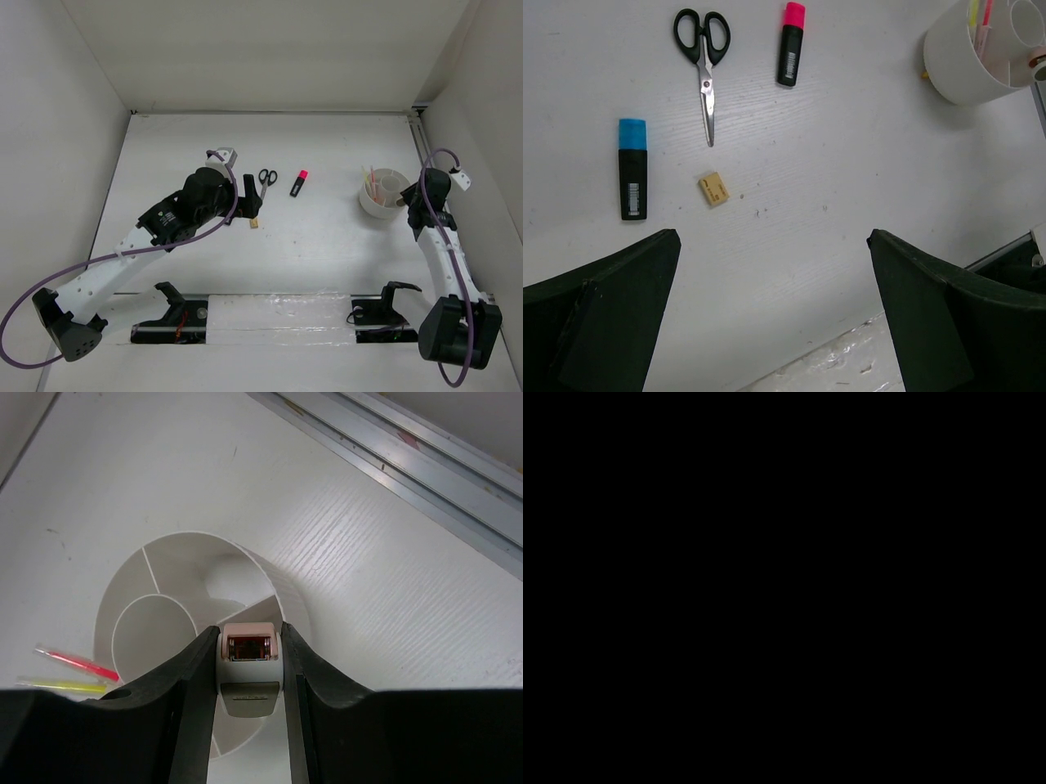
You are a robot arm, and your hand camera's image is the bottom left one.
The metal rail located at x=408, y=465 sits 27.1 centimeters from the camera.
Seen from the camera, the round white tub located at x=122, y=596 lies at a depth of 24.1 centimeters.
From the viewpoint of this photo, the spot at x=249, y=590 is 28.7 centimeters away.
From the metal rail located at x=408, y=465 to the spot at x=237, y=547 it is 17.5 centimeters.
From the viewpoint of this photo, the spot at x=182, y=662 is 9.7 centimeters away.
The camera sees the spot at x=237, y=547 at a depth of 19.8 centimeters.
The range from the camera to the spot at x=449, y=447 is 26.4 centimeters.
